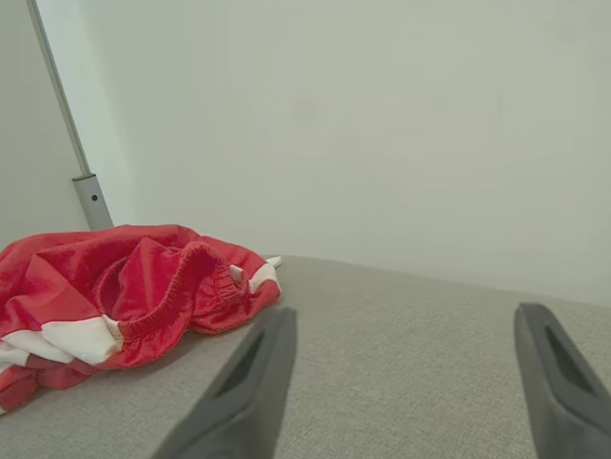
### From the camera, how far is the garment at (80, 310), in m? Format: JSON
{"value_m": 0.409}

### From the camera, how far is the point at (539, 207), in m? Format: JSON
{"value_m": 0.598}

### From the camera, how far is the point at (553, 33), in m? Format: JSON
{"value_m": 0.533}

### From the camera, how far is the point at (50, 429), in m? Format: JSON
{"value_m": 0.374}

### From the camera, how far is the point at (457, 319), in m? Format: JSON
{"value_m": 0.391}

